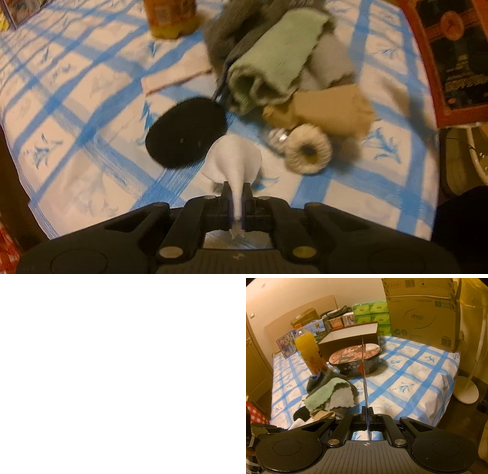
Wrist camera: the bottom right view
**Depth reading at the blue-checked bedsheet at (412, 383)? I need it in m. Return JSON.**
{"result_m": 0.364}

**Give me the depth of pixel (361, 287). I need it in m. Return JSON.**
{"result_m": 1.098}

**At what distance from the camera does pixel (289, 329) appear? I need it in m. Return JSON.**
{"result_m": 1.340}

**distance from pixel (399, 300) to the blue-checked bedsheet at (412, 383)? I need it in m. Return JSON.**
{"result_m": 0.459}

